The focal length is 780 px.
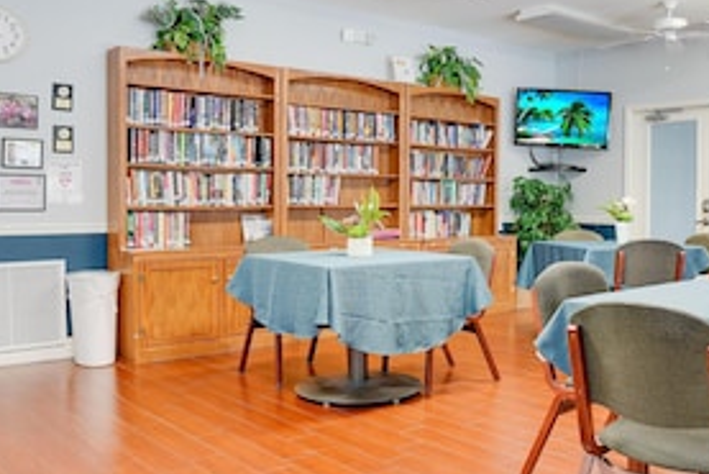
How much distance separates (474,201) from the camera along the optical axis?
8.36 m

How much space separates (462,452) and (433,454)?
0.14 meters

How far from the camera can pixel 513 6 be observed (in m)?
6.88

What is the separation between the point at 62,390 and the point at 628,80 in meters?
6.38

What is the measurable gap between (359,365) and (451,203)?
359 centimetres

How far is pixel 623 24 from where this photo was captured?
7.37 metres

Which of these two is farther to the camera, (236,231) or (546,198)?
(546,198)

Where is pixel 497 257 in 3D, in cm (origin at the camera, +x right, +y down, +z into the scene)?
(148, 21, 778)

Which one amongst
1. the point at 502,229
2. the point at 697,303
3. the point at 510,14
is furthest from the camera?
the point at 502,229

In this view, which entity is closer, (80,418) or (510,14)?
(80,418)

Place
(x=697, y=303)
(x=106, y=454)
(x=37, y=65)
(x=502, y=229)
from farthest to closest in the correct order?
(x=502, y=229) > (x=37, y=65) > (x=106, y=454) > (x=697, y=303)

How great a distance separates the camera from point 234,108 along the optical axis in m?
6.66

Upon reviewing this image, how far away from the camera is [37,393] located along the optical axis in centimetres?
508

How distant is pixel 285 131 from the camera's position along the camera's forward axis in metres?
6.77

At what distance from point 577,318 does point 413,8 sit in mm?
5495

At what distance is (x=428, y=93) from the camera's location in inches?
305

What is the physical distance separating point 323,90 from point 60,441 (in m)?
4.13

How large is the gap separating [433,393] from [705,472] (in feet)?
9.29

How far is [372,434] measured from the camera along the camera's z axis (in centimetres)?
402

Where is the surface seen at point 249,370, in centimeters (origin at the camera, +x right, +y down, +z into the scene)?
(-69, 93, 566)

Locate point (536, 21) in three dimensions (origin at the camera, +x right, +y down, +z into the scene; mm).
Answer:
(1779, -2087, 7323)

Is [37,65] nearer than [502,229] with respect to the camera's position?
Yes

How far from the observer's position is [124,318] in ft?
19.7
